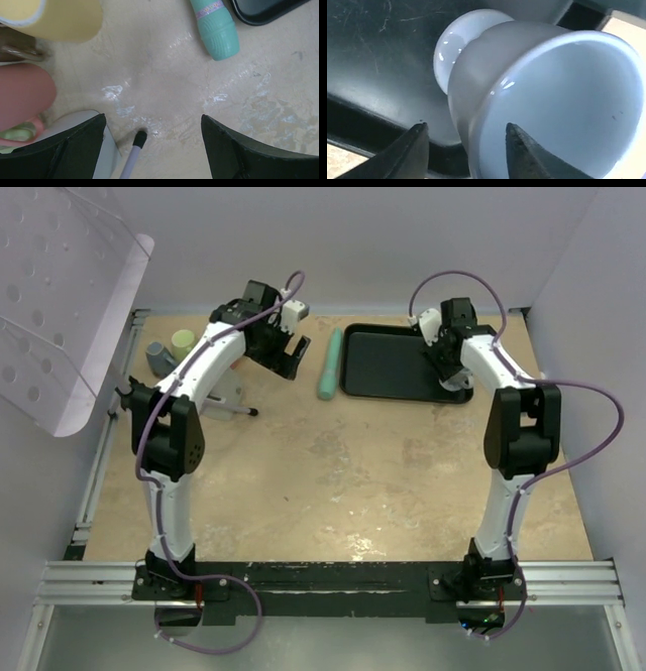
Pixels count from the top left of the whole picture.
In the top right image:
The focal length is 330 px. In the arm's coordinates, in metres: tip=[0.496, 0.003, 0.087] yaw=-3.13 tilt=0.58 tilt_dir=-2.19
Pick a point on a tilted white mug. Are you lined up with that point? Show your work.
Tilted white mug: pixel (553, 104)
Spot straight below the gripper: (464, 147)
Error right in the picture ~ 0.057 m
Error up in the picture ~ 0.007 m
Picture right, in the arm's axes = (cos(yaw), sin(yaw)) = (cos(-3.13), sin(-3.13)) = (-1.000, -0.012)
Picture up, in the arm's axes = (-sin(yaw), cos(yaw)) = (0.012, -1.000)
Move = error right * picture right + error up * picture up = 0.057 * (-1.000, -0.012) + 0.007 * (0.012, -1.000) = (-0.057, -0.008) m
Target = tip + move = (0.496, 0.003) + (-0.057, -0.008) = (0.439, -0.005) m
Distance to move = sqrt((-0.057)**2 + (-0.008)**2) = 0.058 m
Lined up (within 0.02 m)? 0.058 >= 0.02, so no
